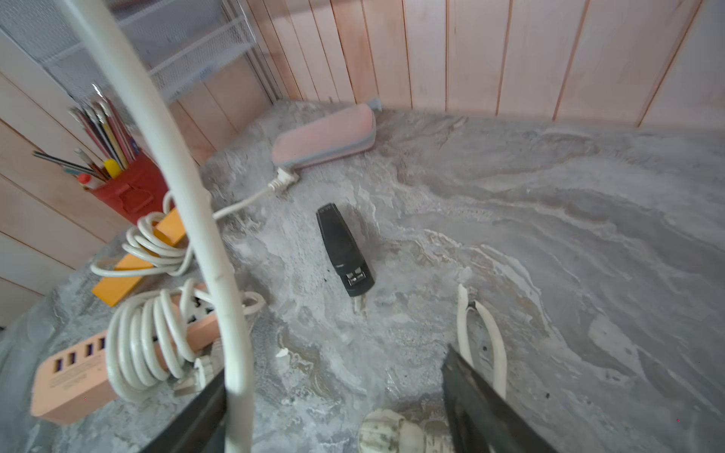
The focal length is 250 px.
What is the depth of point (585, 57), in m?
0.278
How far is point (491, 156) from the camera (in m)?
0.304
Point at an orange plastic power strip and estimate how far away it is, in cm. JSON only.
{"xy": [111, 288], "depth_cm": 32.2}
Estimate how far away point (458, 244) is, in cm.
24.9
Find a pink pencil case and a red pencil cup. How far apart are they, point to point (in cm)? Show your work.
Pink pencil case: at (338, 136), depth ≈ 38.1 cm
Red pencil cup: at (134, 192), depth ≈ 38.4 cm
Gap across the image ≈ 31.9 cm
Depth gap = 38.4 − 38.1 = 0.3 cm
Total distance = √(gap across the image² + depth gap²) = √(31.9² + 0.3²) = 31.9 cm
